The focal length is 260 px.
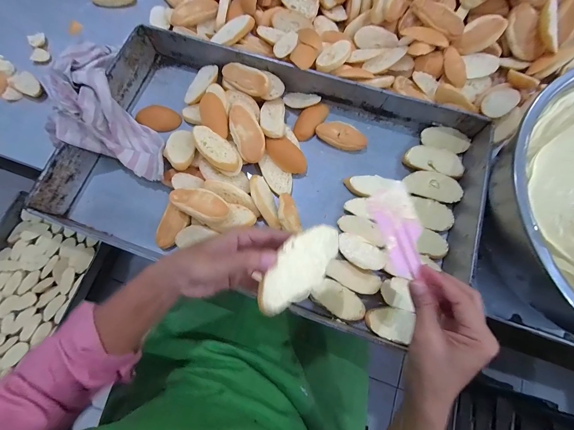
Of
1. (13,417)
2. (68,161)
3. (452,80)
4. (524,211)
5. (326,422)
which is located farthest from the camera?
(452,80)

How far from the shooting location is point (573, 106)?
322 millimetres

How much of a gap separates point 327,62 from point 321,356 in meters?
0.488

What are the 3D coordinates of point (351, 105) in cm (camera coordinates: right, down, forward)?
(11.6, -19.8, 46.5)

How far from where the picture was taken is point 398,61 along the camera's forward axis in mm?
460

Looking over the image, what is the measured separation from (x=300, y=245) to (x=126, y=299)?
0.189m

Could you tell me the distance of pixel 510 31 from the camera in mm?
451

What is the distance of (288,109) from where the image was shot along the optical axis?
46.8 centimetres

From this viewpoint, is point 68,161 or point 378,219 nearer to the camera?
point 378,219

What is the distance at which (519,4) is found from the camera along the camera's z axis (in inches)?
17.27

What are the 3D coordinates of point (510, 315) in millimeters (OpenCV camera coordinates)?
(329, 148, 380)

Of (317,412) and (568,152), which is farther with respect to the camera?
(317,412)

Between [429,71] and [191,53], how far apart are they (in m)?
0.435

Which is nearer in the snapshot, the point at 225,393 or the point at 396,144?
the point at 225,393

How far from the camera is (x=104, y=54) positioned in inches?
18.44

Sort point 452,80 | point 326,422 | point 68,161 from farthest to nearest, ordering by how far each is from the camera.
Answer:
point 452,80 → point 68,161 → point 326,422

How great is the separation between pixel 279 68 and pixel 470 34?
1.080ft

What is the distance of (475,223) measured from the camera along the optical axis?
356 millimetres

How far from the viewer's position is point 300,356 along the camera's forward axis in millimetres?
419

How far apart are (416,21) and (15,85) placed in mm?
753

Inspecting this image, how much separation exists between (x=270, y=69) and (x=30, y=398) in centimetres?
51.0

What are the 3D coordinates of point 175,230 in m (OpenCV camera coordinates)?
(-0.174, 0.024, 0.404)

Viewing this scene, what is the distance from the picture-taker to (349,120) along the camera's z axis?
0.465 metres
